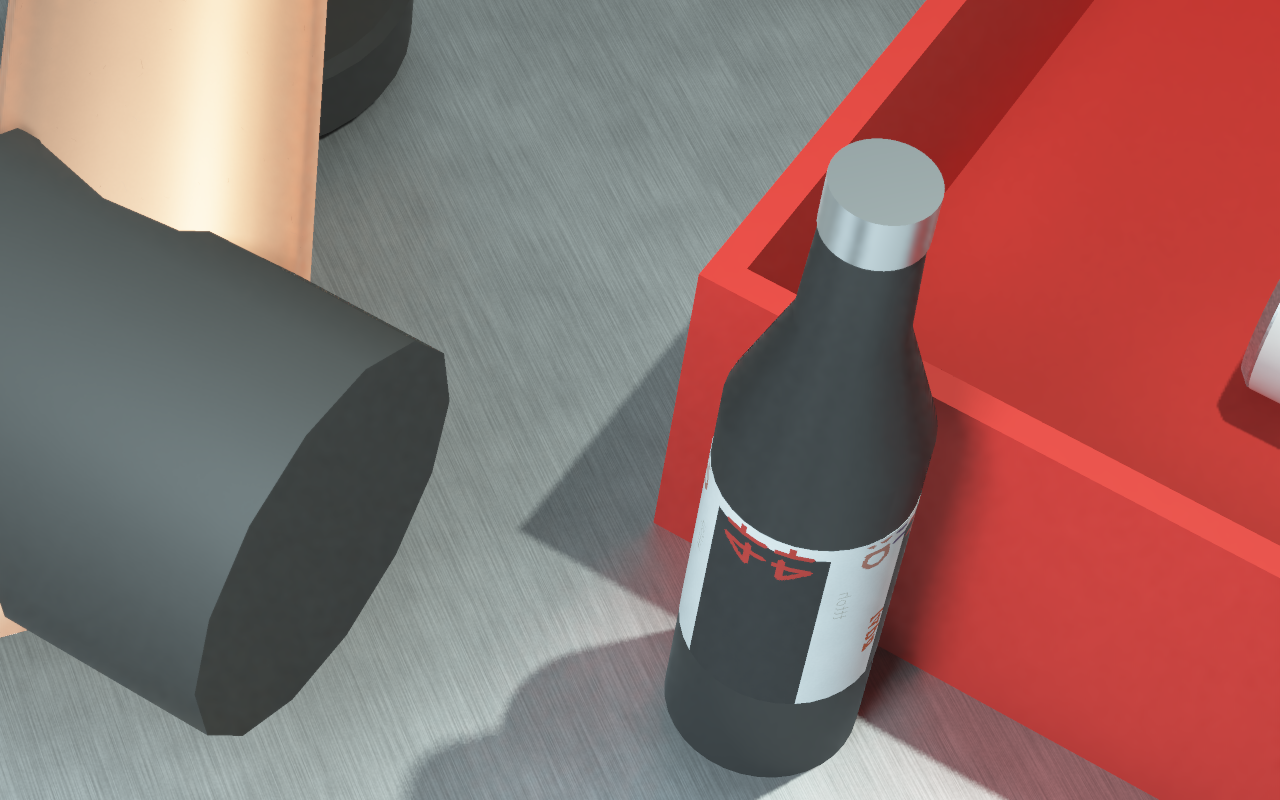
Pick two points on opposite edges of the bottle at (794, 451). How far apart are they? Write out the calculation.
True span ~ 5.8 cm
Edge pixels: (714, 435), (924, 479)
Span in the image = sqrt((924 - 714)**2 + (479 - 435)**2) = 215 px
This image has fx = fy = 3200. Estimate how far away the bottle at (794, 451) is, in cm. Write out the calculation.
Distance from the camera = focal length * true span / span in the image = 3200 * 5.8 / 215 = 86.3 cm
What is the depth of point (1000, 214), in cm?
111.6
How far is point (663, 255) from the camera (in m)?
1.091
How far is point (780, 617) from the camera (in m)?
0.899
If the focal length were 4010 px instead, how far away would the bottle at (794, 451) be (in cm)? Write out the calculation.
Distance from the camera = focal length * true span / span in the image = 4010 * 5.8 / 215 = 108.2 cm
